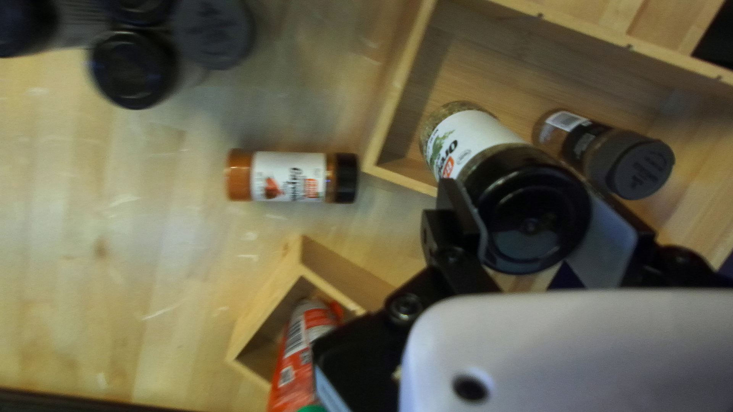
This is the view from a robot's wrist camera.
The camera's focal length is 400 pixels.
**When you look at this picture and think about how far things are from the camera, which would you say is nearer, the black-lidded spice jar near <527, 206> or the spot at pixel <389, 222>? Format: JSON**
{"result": "black-lidded spice jar near <527, 206>"}

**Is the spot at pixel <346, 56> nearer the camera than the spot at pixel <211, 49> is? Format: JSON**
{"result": false}

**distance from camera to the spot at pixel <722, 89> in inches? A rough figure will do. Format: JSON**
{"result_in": 11}

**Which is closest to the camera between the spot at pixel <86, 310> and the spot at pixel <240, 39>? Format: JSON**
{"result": "spot at pixel <240, 39>"}

